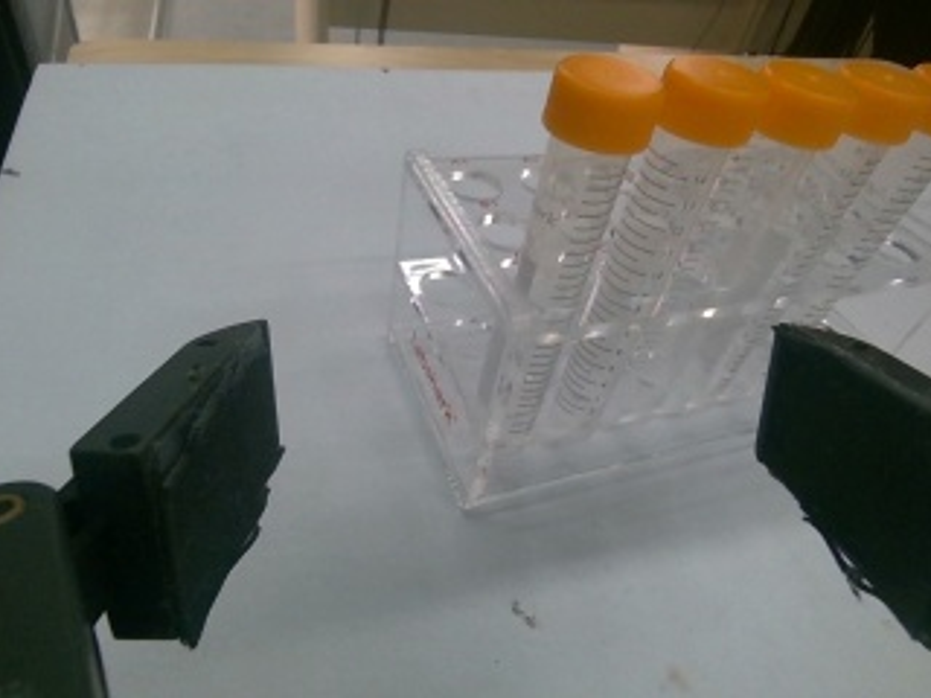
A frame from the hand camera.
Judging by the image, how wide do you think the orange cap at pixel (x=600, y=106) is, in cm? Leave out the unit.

1.9

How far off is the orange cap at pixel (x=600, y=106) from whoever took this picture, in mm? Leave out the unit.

110

